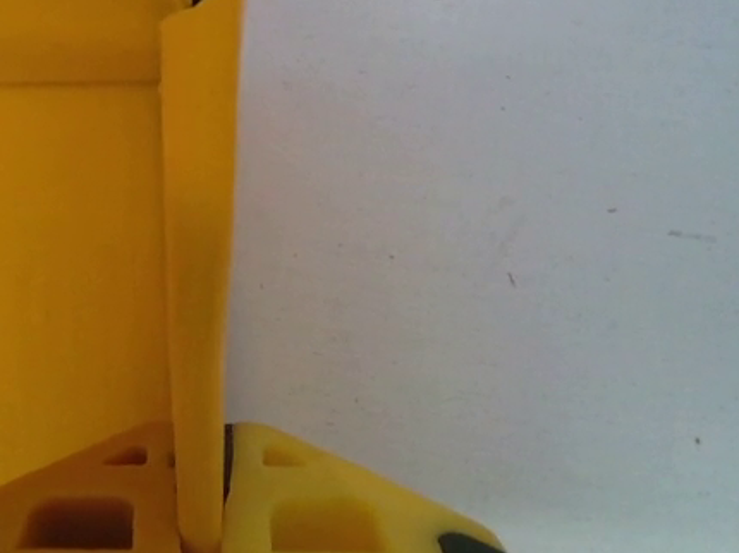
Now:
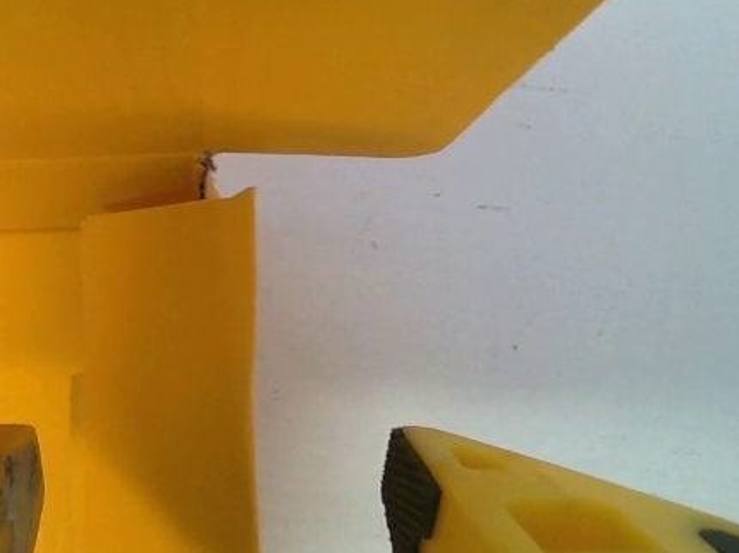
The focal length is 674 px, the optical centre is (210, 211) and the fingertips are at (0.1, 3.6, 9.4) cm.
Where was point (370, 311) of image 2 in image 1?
[496, 377]
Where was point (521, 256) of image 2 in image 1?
[723, 311]
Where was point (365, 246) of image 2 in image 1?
[498, 279]
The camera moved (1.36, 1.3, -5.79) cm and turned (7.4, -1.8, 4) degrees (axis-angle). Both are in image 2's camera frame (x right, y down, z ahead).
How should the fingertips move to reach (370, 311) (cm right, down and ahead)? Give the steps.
In image 1: (496, 377)
Lens distortion: small
With the camera's turn undone = (496, 377) rotated by (-7.4, 1.8, -4) degrees = (548, 453)
Shift in x = 548 - 370 = 178 px
Pixels from centre = 548 - 210 = 338 px
Depth = (focal length * move right - pixels from centre * move ahead) / shift = (674 * 1.36 - 338 * (-5.79)) / 178 = (916.64 - (-1957.02)) / 178 = 2873.66 / 178 = 16.1 cm
Right of the camera = (x - centre x) * depth / focal length = (370 - 210) * 16.1 / 674 = 3.8 cm
Down from the camera = (y - centre y) * depth / focal length = (311 - 211) * 16.1 / 674 = 2.4 cm
Offset = (right, down, depth) - fingertips = (3.8, 2.4, 16.1) - (0.1, 3.6, 9.4) = (3.7, -1.2, 6.7) cm
Between the fingers? no
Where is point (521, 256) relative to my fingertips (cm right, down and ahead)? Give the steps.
In image 1: (723, 311)
Lens distortion: small
With the camera's turn undone = (723, 311) rotated by (-7.4, 1.8, -4) degrees = (780, 367)
Shift in x = 780 - 521 = 259 px
Pixels from centre = 780 - 210 = 570 px
Depth = (focal length * move right - pixels from centre * move ahead) / shift = (674 * 1.36 - 570 * (-5.79)) / 259 = (916.64 - (-3300.3)) / 259 = 4216.94 / 259 = 16.3 cm
Right of the camera = (x - centre x) * depth / focal length = (521 - 210) * 16.3 / 674 = 7.5 cm
Down from the camera = (y - centre y) * depth / focal length = (256 - 211) * 16.3 / 674 = 1.1 cm
Offset = (right, down, depth) - fingertips = (7.5, 1.1, 16.3) - (0.1, 3.6, 9.4) = (7.4, -2.5, 6.9) cm
Between the fingers? no
